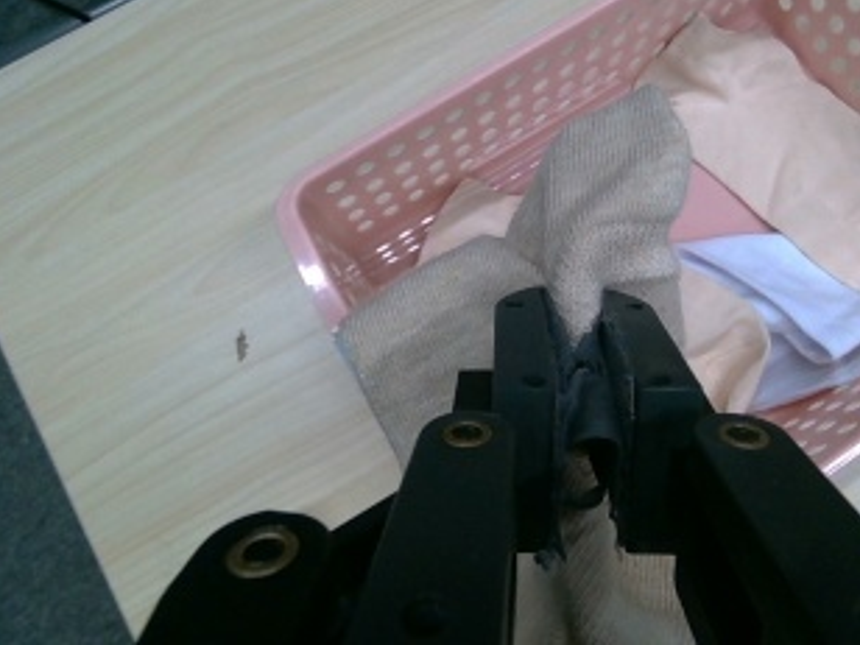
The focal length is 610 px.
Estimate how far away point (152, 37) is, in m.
0.35
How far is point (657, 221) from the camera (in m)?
0.13
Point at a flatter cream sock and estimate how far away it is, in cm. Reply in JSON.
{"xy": [794, 149], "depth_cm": 32.7}
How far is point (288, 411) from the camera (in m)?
0.31
